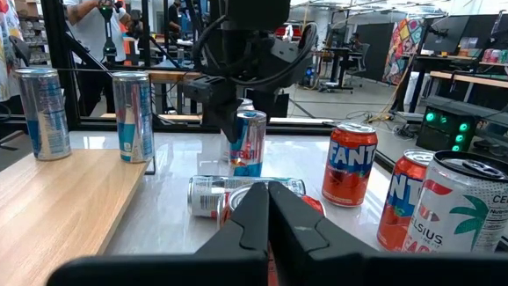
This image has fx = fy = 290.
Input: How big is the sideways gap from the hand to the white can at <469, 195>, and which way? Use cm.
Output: right 15.1 cm
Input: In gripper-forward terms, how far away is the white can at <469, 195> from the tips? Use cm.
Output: 7.9 cm
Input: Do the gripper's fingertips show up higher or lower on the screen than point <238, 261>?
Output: higher
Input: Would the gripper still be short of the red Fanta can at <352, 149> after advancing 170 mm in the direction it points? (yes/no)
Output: yes
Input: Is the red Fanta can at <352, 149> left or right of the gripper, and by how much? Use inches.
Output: right 6.0 in
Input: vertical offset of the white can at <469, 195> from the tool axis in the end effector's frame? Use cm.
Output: down 4.2 cm
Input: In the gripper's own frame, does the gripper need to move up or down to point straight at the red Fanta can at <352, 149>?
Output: down
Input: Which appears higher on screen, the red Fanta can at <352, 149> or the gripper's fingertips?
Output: the red Fanta can at <352, 149>
